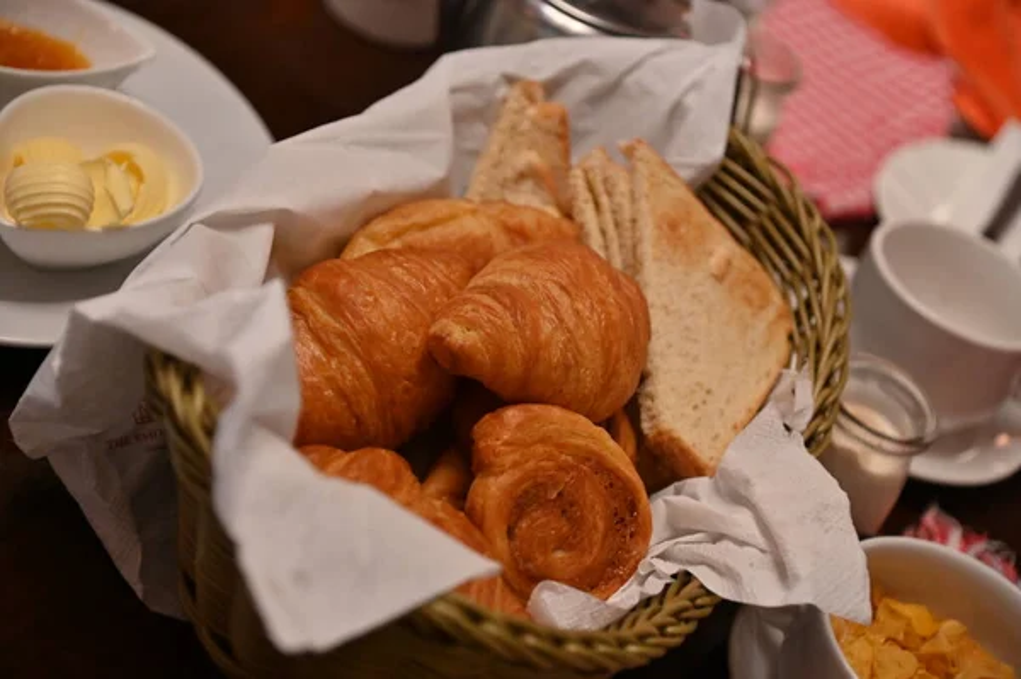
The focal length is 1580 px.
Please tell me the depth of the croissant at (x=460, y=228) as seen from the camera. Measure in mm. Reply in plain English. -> That's 742 millimeters.
